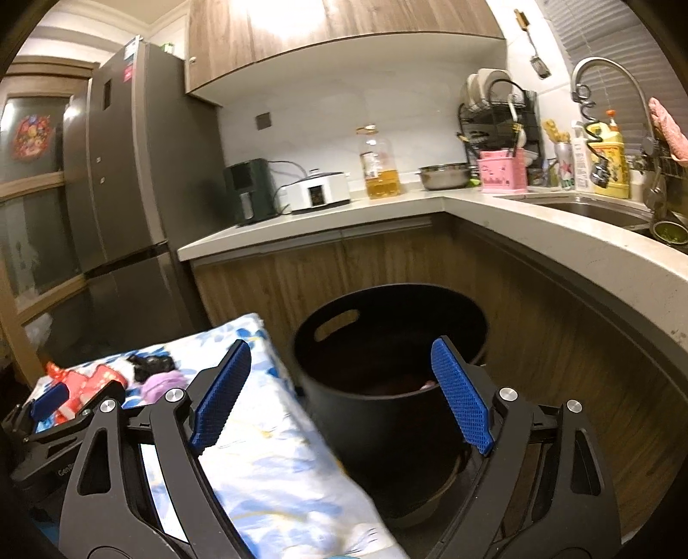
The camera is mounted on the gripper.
Is the wooden cabinets @ column 301, row 275 or the dark appliance @ column 250, row 191 the nearer one?
A) the dark appliance B) the wooden cabinets
=> B
Along the viewing direction, how far away is the surface at column 558, row 202?
A) 115.8 centimetres B) 56.6 centimetres C) 27.7 centimetres
=> B
How far away does the oil bottle @ column 381, row 166 sit from the point where this was shot?
A) 62.0 centimetres B) 106.0 centimetres C) 36.3 centimetres
=> B
how far away is the counter @ column 387, row 207 from the camera in this shot
A) 47.2 centimetres B) 77.4 centimetres
=> B
What is the Euclidean distance between the dark appliance @ column 250, row 191 and the wooden cabinets @ column 301, row 275?
A) 52.1 centimetres B) 85.5 centimetres
=> A
From this vantage point, how far off is the black bin @ column 379, row 413?
A) 18.6 centimetres B) 9.6 centimetres
=> A
What's the distance from my viewpoint to the steel bowl @ column 445, row 176?
A) 102.3 centimetres B) 222.4 centimetres
=> A
Which has the larger distance to the camera, the surface at column 340, row 80 or the surface at column 139, row 133?
A) the surface at column 340, row 80 B) the surface at column 139, row 133
=> A
